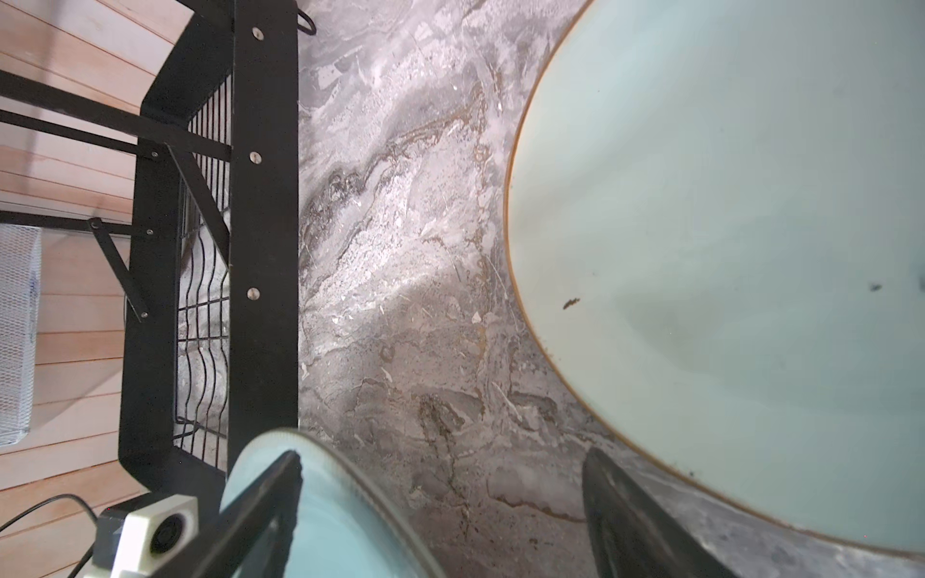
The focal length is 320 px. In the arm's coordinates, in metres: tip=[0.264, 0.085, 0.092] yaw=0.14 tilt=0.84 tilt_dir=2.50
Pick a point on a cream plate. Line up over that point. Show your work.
Cream plate: at (718, 183)
Where the gripper would land: (540, 404)
Gap right in the image ≈ 0.071 m
Gap up in the image ≈ 0.088 m
Image right, in the arm's axes = (cos(yaw), sin(yaw)) = (cos(0.14), sin(0.14)) = (0.990, 0.140)
Image up, in the arm's axes = (-sin(yaw), cos(yaw)) = (-0.140, 0.990)
Move = gap right × image right + gap up × image up = 0.071 × (0.990, 0.140) + 0.088 × (-0.140, 0.990) = (0.058, 0.097) m
New position = tip + move = (0.264, 0.085) + (0.058, 0.097) = (0.322, 0.182) m
Distance to move = √(0.058² + 0.097²) = 0.113 m
Lined up to begin with (within 0.02 m)? 0.113 ≥ 0.02, so no
